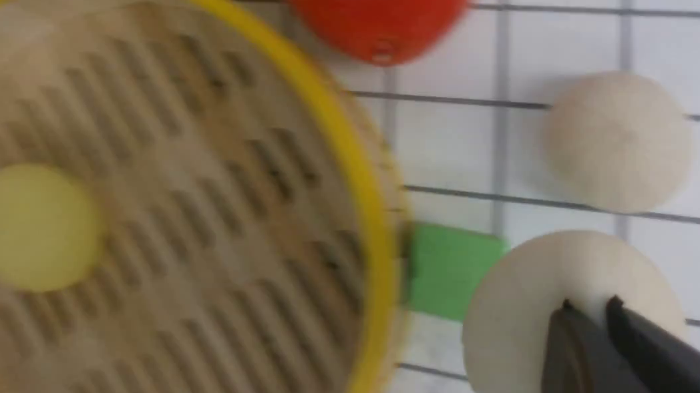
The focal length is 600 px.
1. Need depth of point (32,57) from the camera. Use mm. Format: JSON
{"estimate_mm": 272}
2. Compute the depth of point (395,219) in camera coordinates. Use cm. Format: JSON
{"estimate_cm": 23.6}
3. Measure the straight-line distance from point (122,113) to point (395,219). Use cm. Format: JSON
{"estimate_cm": 14.5}
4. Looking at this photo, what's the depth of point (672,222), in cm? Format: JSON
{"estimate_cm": 24.8}
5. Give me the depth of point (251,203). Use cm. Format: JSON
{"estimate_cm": 27.4}
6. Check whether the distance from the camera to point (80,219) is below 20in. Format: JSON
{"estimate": true}
